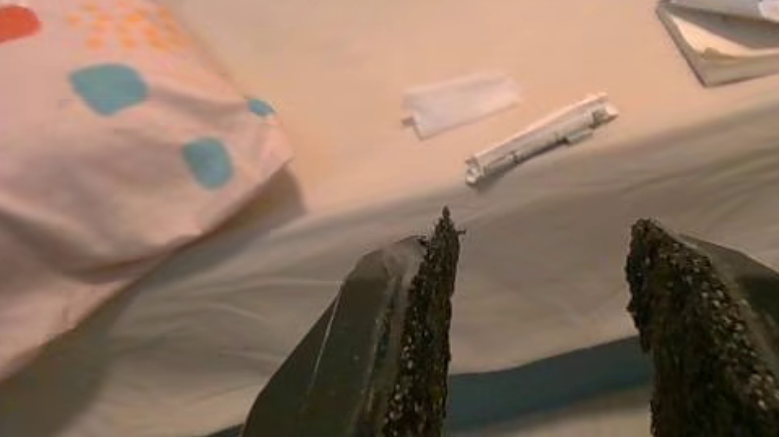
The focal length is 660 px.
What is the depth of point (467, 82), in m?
0.685
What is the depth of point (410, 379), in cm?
6.8
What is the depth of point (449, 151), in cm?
61.7
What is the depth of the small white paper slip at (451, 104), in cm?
66.0
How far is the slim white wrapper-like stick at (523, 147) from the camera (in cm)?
61.2
